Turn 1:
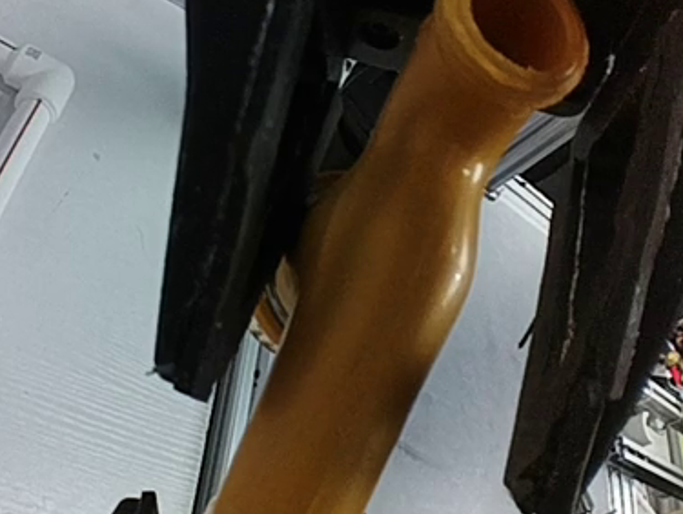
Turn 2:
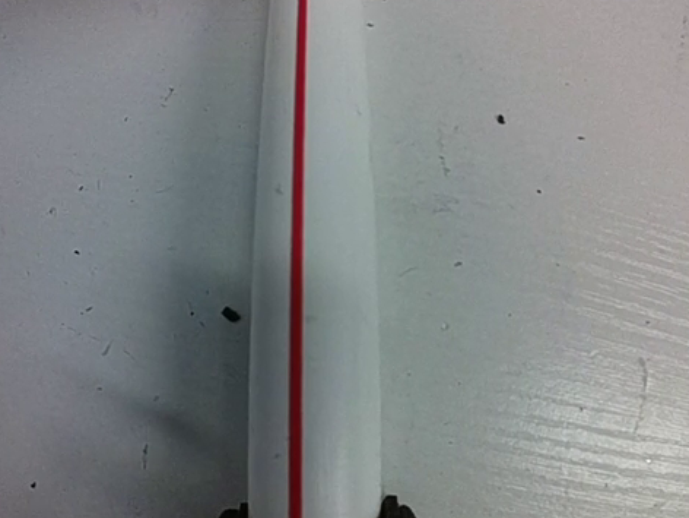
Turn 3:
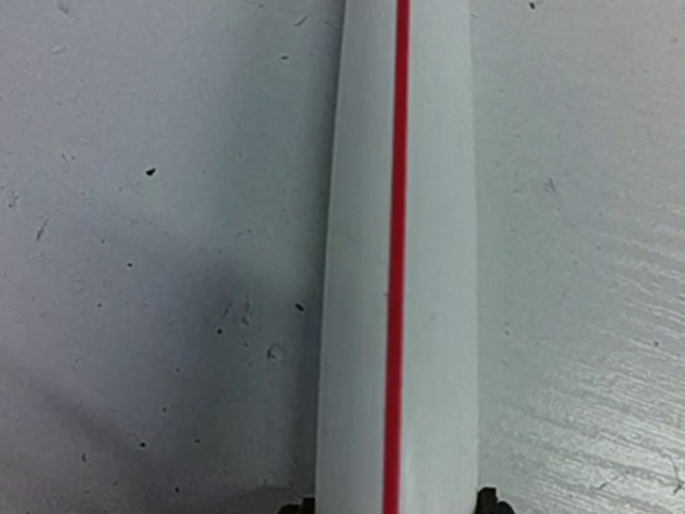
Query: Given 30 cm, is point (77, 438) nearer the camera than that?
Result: Yes.
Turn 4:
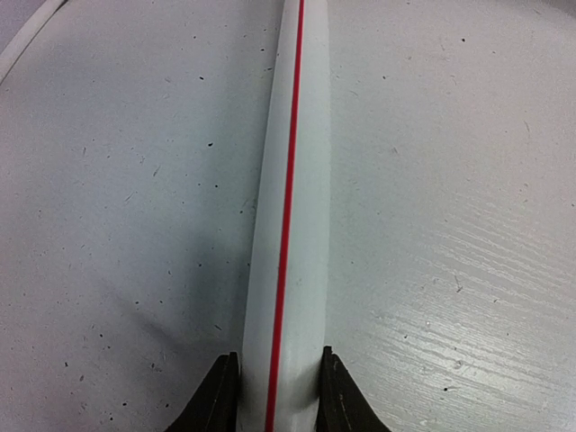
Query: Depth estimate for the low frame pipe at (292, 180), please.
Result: Roughly 11.3 cm from the viewpoint.
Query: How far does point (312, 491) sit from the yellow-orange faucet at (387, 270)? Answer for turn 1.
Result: 2.7 cm
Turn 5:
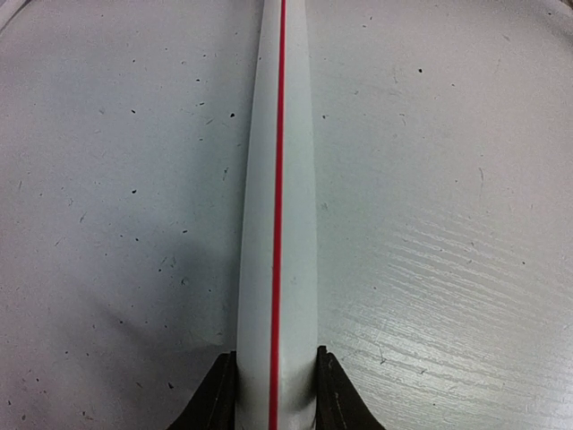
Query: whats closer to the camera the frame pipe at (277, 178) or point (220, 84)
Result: I'd say the frame pipe at (277, 178).
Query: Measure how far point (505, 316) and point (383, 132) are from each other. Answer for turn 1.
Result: Around 63.9 cm, point to point.
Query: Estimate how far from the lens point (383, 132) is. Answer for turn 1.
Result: Estimated at 7.5 cm.
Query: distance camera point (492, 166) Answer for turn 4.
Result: Roughly 11.3 cm from the viewpoint.
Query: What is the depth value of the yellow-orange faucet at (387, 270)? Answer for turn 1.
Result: Approximately 7.2 cm.
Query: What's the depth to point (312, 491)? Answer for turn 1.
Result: Maybe 7.0 cm.
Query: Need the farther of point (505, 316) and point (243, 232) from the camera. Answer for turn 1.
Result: Point (505, 316) is further.
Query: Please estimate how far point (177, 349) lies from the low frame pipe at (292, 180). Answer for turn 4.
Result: Approximately 7.9 cm.
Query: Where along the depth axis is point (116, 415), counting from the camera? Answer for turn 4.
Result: Depth: 9.8 cm.
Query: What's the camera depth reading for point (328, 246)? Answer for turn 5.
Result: Point (328, 246) sits about 11.3 cm away.
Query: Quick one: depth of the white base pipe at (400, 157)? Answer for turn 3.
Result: Around 10.1 cm.
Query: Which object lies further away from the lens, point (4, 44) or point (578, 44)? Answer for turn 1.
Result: I'd go with point (4, 44).
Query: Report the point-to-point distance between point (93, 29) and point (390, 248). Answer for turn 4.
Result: I'd say 32.4 cm.
